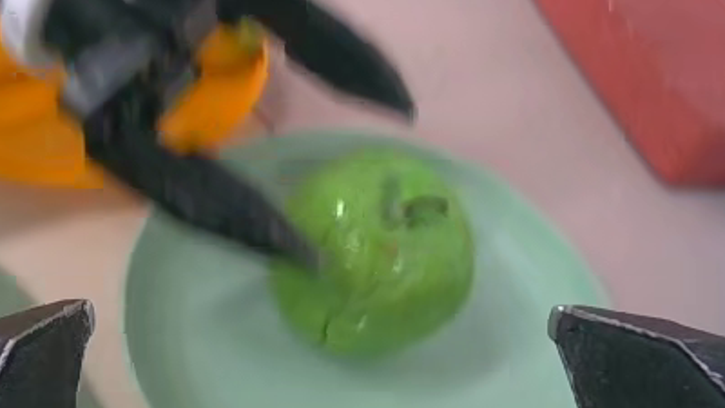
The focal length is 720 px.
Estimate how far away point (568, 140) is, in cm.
39.2
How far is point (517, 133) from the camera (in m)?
0.388
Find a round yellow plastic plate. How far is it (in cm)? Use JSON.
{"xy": [9, 133], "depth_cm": 30.6}
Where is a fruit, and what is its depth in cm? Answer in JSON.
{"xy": [388, 227], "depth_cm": 23.0}
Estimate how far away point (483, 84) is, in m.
0.415
